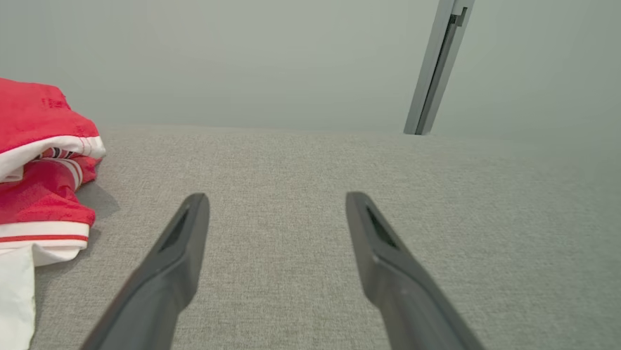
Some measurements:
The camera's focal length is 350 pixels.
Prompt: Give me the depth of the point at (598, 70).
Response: 72.4 centimeters

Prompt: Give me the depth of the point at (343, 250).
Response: 26.0 centimeters

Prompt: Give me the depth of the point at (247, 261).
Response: 24.3 centimeters

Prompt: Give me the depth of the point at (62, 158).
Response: 25.1 centimeters

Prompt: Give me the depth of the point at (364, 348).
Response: 20.4 centimeters

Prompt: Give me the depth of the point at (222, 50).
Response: 62.8 centimeters

